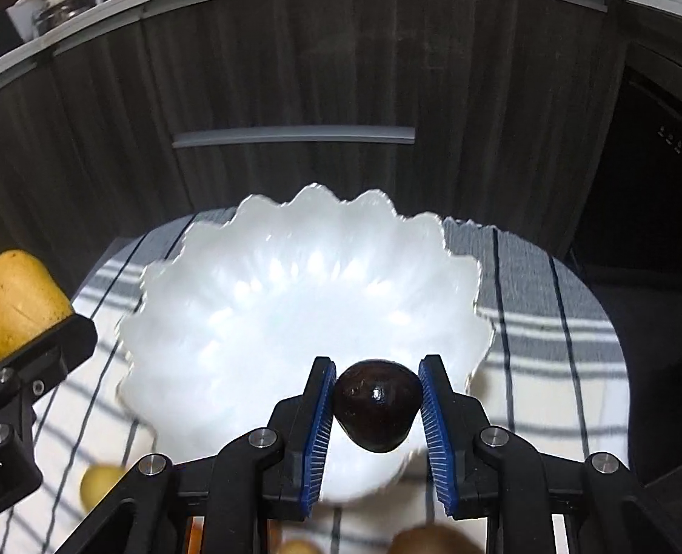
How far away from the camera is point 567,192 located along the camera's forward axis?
0.725 metres

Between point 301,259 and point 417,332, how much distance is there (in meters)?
0.134

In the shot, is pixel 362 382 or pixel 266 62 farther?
pixel 266 62

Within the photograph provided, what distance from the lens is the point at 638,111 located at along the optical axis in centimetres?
44.0

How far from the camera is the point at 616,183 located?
21.79 inches

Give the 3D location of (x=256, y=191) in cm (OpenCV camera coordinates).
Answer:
(-21.0, -20.8, 89.2)

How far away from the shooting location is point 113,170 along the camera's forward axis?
35.85 inches

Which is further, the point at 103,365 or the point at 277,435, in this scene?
the point at 103,365

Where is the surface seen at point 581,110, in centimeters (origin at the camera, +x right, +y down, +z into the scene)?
(47.5, -33.6, 58.3)

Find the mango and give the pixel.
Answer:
(20, 303)

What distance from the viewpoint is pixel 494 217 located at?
0.820 meters

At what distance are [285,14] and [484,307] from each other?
626mm

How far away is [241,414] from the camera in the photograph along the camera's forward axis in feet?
0.881

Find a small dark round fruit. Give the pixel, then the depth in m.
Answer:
(375, 410), 0.103 m

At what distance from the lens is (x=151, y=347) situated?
0.276 m

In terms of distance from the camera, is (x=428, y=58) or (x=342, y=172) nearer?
(x=428, y=58)

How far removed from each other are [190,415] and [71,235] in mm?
988

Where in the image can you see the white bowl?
(297,300)

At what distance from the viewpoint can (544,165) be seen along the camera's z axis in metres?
0.692

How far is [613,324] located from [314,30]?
0.795 meters
